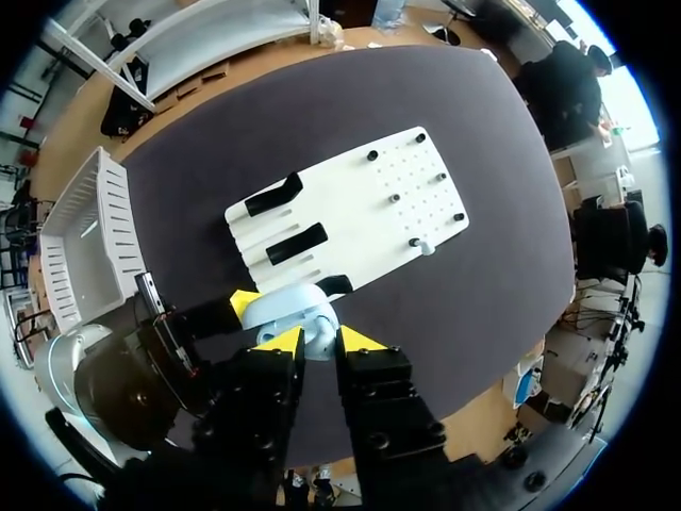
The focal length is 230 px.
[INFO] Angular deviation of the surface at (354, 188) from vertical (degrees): 90 deg
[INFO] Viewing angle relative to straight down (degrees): 7 deg
